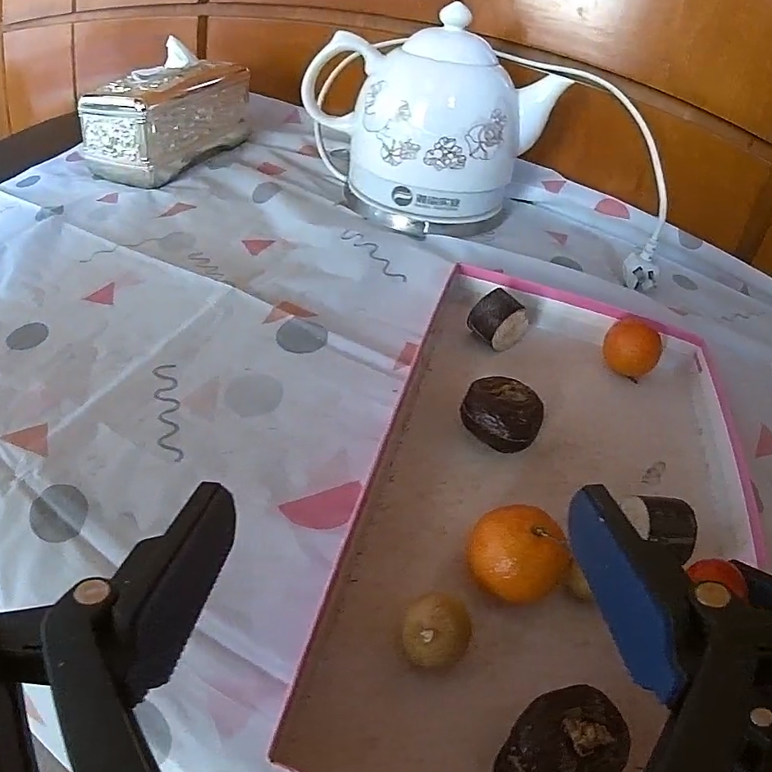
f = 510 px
In a NumPy image array indexed as img[row, col] with row 0 at the top, is the row index of the white electric kettle larger than that of the orange located at (520,560)? Return JSON.
Answer: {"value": "no"}
If the gripper always grabs whichever remaining object is closest to the camera, would it grab the orange located at (520,560) later than the white electric kettle? Return JSON.
Answer: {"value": "no"}
Suppose the image is rotated 180 degrees. Which of the white electric kettle or the dark brown fruit located at (502,413) would end up nearer the top edge? Return JSON.
Answer: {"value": "the dark brown fruit"}
